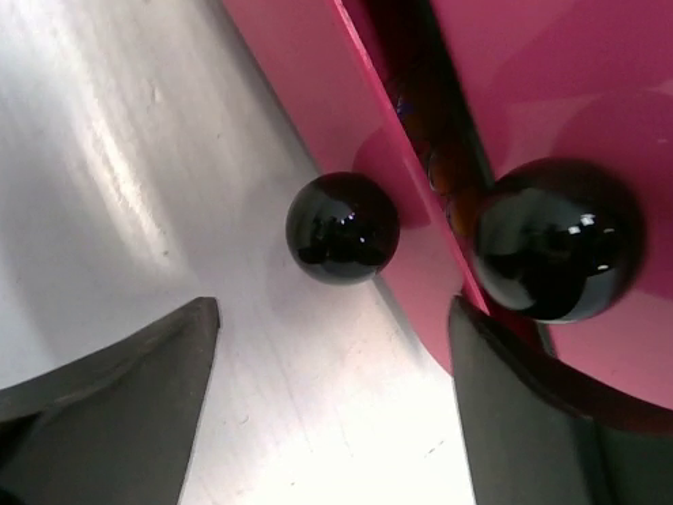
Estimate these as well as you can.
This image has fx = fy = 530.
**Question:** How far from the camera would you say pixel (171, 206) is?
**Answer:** around 152 mm

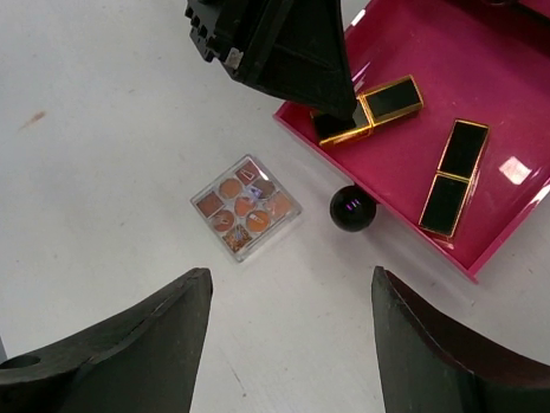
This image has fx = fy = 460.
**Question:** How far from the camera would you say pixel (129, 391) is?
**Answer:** around 85 mm

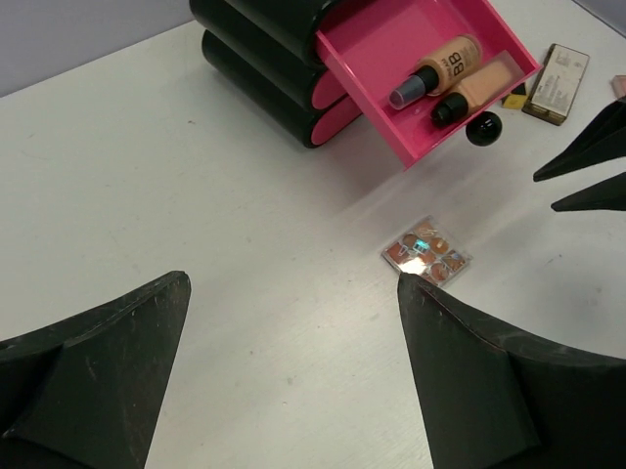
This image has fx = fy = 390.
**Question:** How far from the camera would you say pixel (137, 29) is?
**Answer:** around 517 mm

